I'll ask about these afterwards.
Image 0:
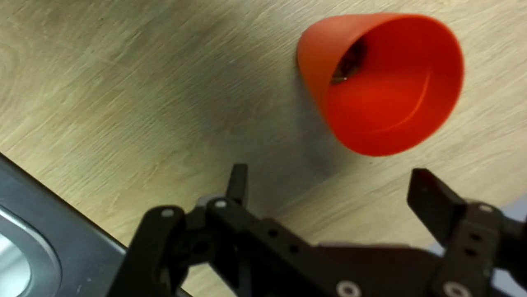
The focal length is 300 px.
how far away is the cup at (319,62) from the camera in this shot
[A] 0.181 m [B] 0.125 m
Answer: A
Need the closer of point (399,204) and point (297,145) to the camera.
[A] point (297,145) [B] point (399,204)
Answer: A
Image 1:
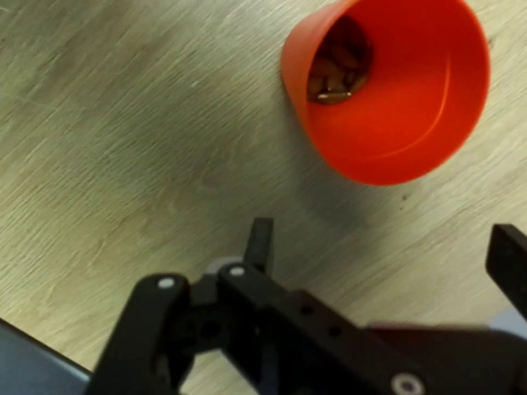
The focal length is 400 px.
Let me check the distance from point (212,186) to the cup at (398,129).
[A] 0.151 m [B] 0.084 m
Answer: A
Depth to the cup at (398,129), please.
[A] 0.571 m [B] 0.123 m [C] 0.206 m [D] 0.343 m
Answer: C
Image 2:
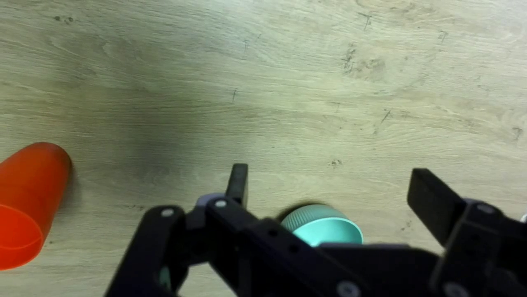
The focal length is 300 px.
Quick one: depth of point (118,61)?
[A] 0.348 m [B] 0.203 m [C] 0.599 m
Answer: A
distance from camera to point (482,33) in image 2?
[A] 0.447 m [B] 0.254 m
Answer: A
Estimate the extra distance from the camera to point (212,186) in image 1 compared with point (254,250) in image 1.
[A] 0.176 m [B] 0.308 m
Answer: A
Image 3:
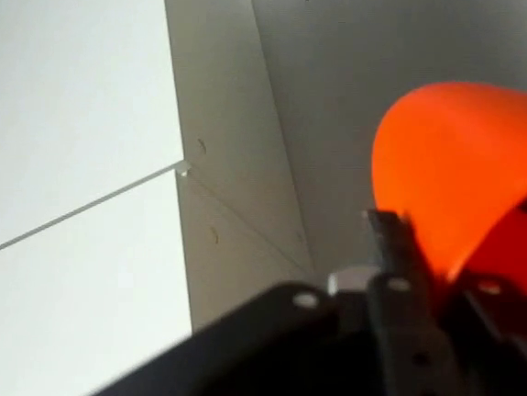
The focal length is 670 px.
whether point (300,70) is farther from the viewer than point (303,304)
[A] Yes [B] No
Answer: A
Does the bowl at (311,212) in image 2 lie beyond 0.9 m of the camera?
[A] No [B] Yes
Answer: A
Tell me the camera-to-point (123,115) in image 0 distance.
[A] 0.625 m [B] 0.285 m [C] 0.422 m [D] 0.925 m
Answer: B
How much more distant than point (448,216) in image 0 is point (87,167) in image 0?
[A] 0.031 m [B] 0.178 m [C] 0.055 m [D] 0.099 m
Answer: B
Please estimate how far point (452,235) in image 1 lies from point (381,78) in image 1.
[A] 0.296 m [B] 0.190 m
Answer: B
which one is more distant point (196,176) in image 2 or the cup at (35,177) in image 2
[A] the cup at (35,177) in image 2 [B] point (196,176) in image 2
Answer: B
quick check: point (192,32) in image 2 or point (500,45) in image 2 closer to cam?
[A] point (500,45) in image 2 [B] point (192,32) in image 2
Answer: B
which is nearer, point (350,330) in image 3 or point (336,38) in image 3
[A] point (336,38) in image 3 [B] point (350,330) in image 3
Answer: B
